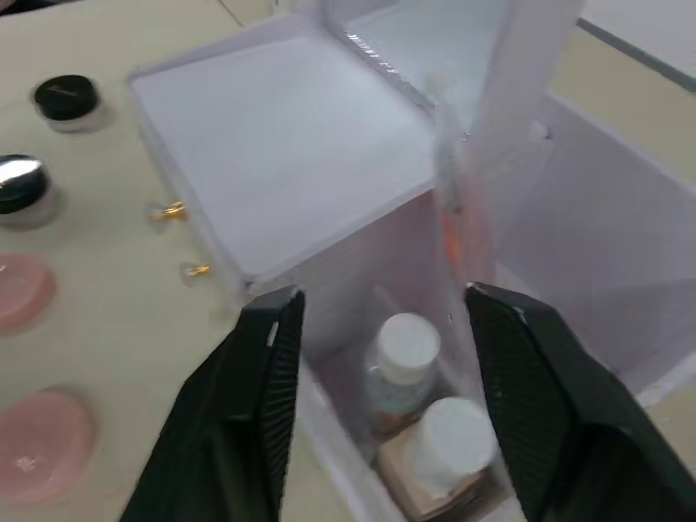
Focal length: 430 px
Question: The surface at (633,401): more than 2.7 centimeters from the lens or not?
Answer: Yes.

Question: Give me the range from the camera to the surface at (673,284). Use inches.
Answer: Approx. 7.5 inches.

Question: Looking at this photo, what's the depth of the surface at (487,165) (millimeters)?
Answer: Approx. 195 millimeters.

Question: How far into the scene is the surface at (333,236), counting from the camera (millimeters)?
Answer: Approx. 184 millimeters.

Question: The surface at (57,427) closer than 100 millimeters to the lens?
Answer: No.

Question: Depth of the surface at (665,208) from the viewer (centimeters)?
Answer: Approx. 18.7 centimeters.

